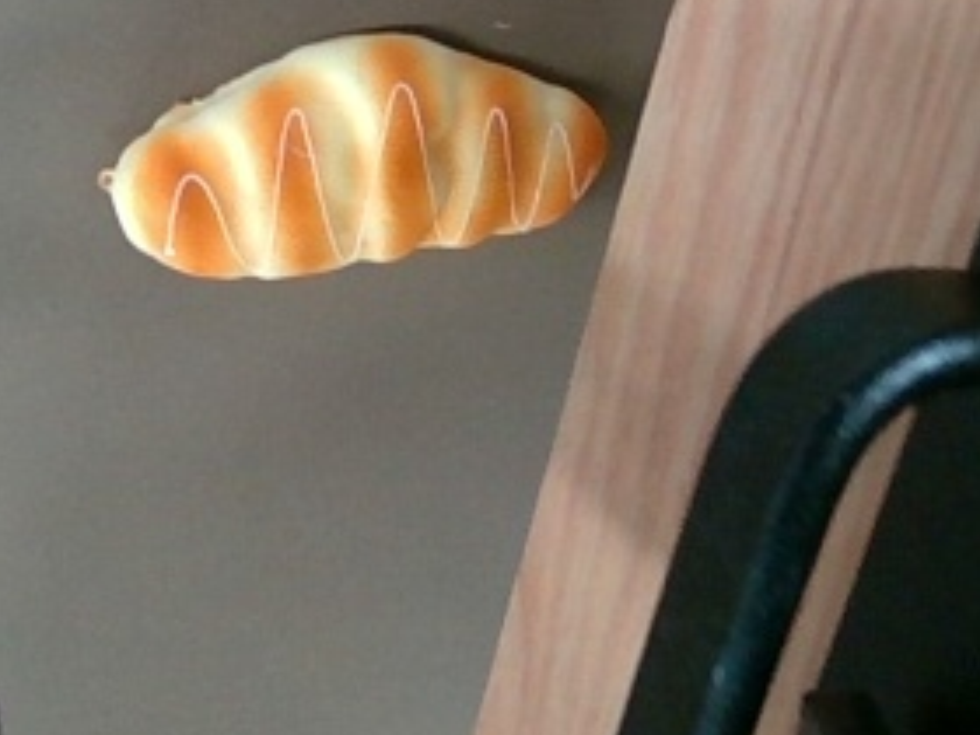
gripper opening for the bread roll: 61 mm.
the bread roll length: 134 mm.
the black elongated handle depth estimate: 155 mm.
